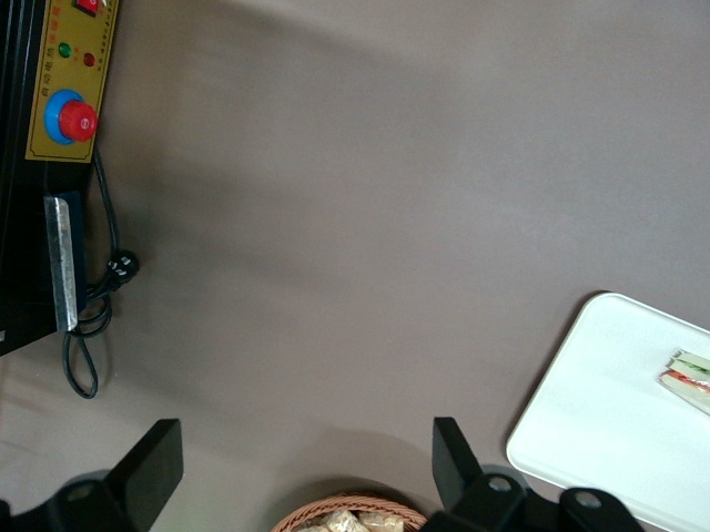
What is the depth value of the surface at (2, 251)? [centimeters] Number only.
34.9
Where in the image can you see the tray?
(609, 409)
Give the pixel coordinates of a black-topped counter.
not in this picture
